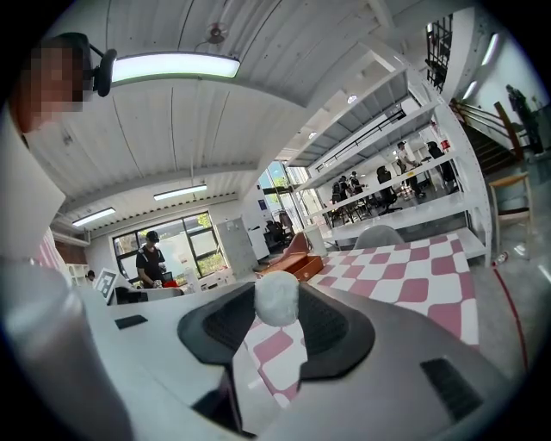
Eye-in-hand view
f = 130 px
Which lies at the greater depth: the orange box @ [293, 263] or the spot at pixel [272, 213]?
spot at pixel [272, 213]

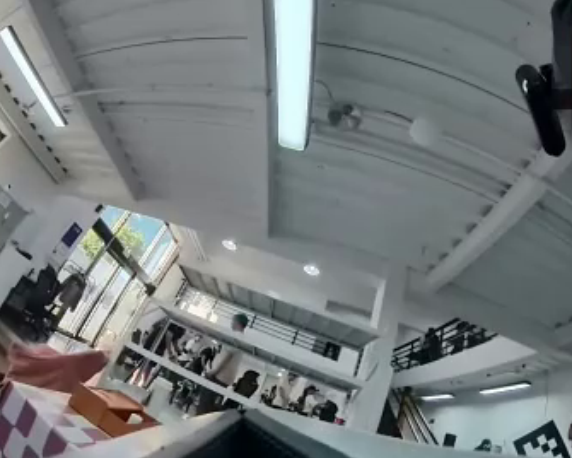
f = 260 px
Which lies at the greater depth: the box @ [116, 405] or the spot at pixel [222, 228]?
spot at pixel [222, 228]

